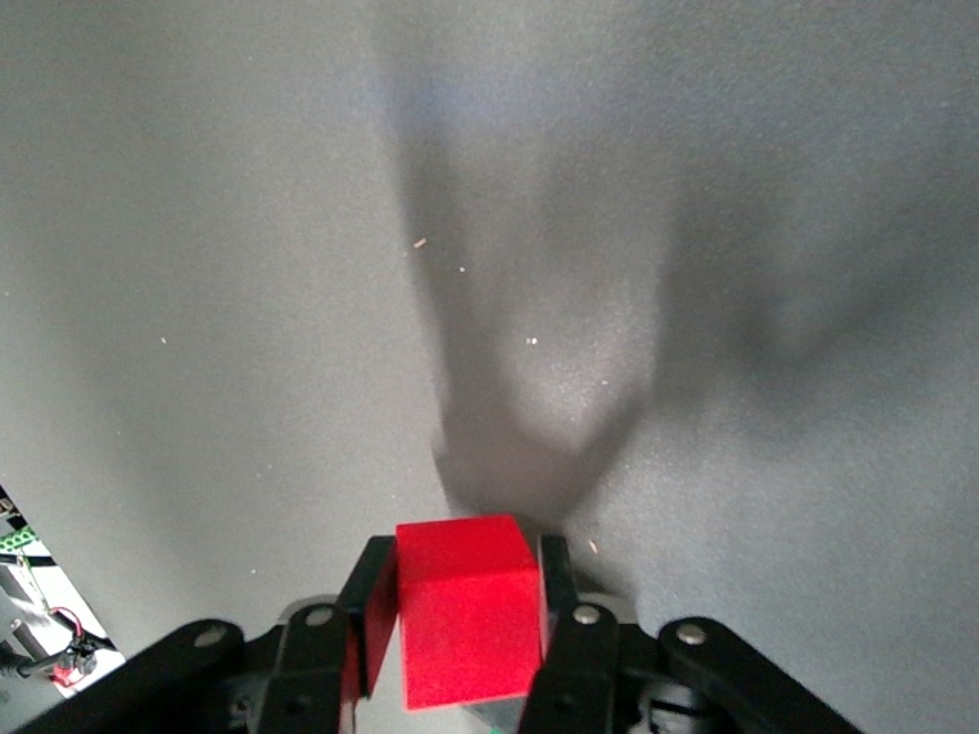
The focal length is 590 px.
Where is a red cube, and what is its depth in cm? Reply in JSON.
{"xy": [465, 610], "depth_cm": 13.7}
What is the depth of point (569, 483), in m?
0.168
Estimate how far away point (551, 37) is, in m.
0.114
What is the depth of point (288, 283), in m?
0.167
